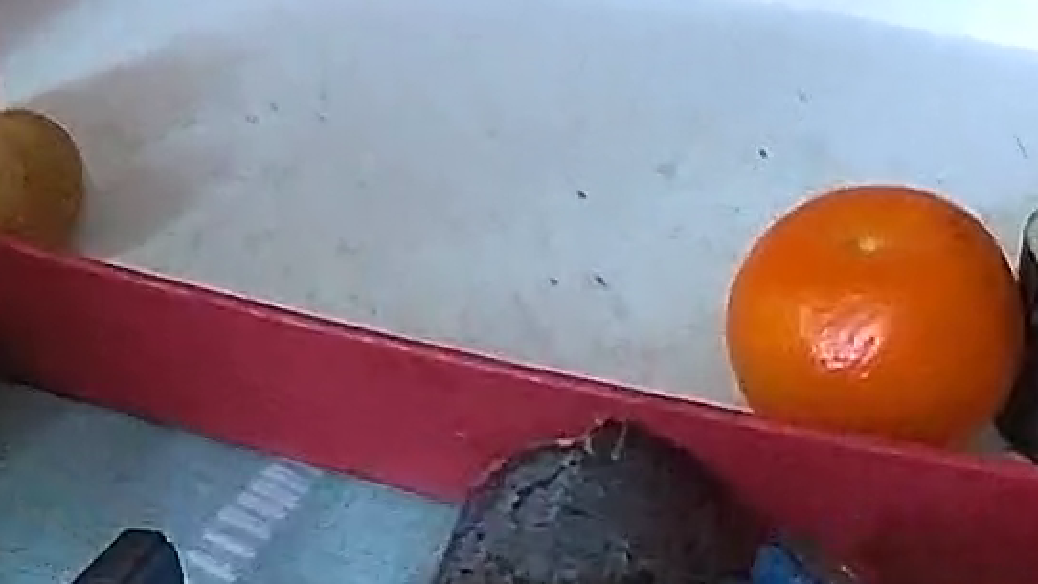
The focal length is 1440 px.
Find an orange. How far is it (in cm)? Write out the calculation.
Pixel: (868, 313)
Edges: (731, 288), (1021, 330)
Span in the image = sqrt((1021 - 731)^2 + (330 - 288)^2) = 293 px
Actual span ≈ 4.3 cm
Depth = focal length * actual span / span in the image = 1440 * 4.3 / 293 = 21.1 cm
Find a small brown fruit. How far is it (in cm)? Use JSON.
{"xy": [6, 175], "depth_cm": 24.2}
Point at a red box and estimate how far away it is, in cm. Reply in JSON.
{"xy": [338, 62], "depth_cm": 32.0}
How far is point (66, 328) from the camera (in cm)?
21.4
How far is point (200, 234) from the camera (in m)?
0.266
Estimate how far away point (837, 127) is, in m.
0.294
